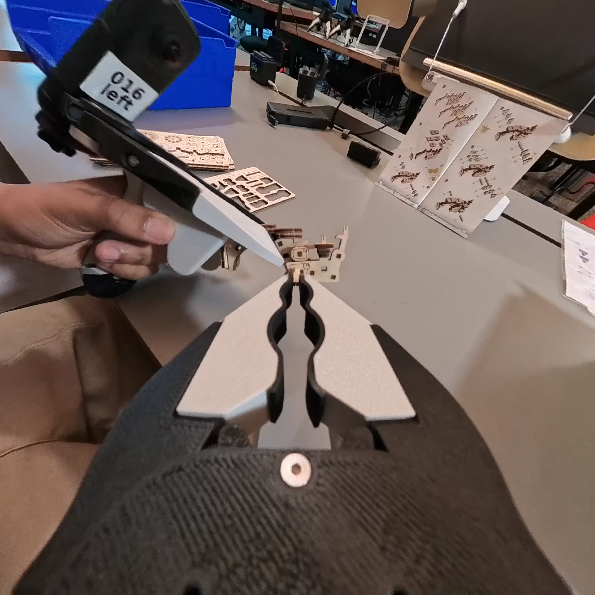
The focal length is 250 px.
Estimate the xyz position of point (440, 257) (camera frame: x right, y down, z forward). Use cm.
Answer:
(19.4, -5.4, 33.7)

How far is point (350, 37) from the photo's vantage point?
5.391 ft

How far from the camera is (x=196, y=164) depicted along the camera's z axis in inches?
13.43

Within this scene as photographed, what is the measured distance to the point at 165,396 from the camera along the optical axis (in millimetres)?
68

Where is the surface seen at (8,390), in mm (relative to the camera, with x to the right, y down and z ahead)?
(-238, 77, 205)

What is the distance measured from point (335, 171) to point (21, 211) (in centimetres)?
40.6

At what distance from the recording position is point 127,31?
147 millimetres

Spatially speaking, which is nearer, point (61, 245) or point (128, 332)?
point (61, 245)

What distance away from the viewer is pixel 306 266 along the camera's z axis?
0.551 ft

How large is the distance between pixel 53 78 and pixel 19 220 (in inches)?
3.57

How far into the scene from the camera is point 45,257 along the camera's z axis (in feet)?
0.59

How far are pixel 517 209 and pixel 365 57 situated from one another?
5.295ft

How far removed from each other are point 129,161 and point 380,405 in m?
0.17

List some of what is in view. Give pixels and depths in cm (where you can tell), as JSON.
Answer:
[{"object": "model", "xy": [317, 257], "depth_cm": 17.2}, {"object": "blue bin", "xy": [199, 64]}, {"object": "standing instruction sheet", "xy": [460, 154], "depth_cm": 37.1}]

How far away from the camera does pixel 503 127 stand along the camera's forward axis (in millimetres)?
341

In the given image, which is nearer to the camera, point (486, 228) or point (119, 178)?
point (119, 178)

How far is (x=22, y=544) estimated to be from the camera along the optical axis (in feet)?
0.50

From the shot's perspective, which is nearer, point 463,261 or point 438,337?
point 438,337
